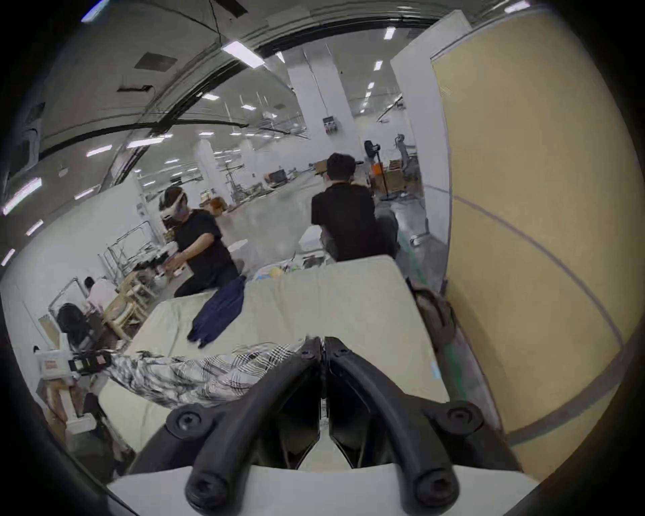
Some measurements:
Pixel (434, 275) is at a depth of 1.397 metres.
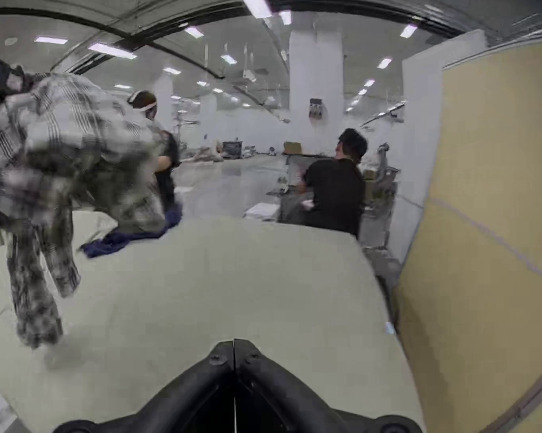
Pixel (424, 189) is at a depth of 1.471 metres.
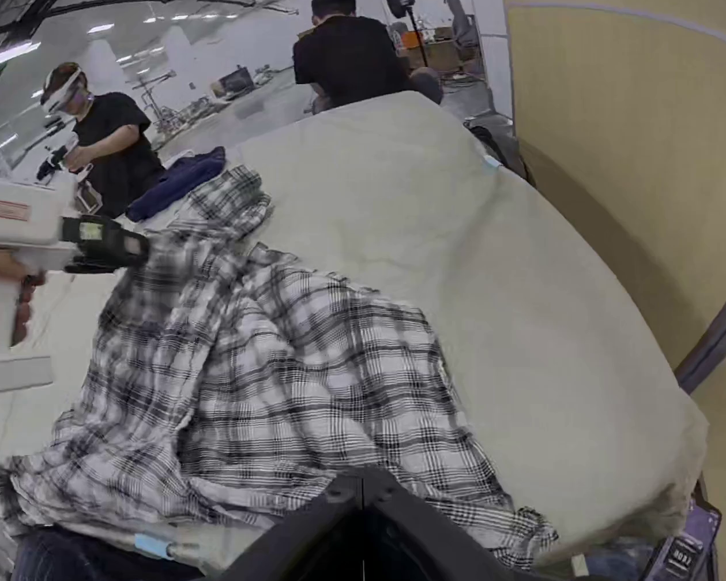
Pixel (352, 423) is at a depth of 0.200 metres.
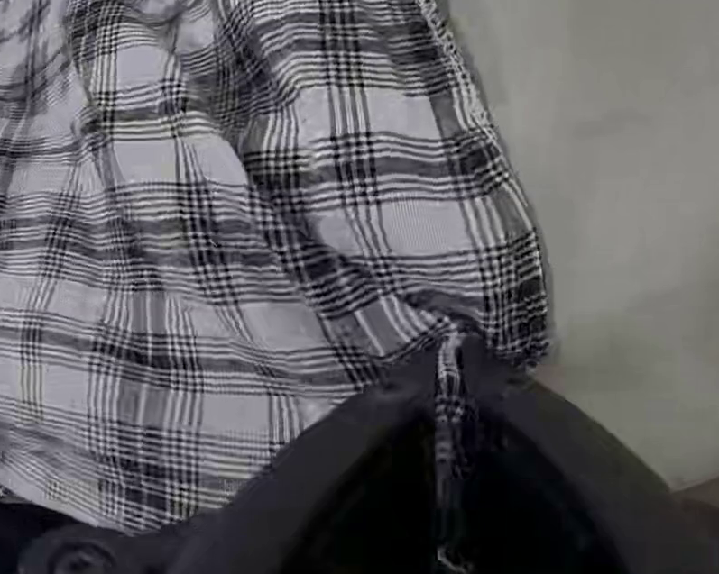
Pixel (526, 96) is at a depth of 0.119 metres.
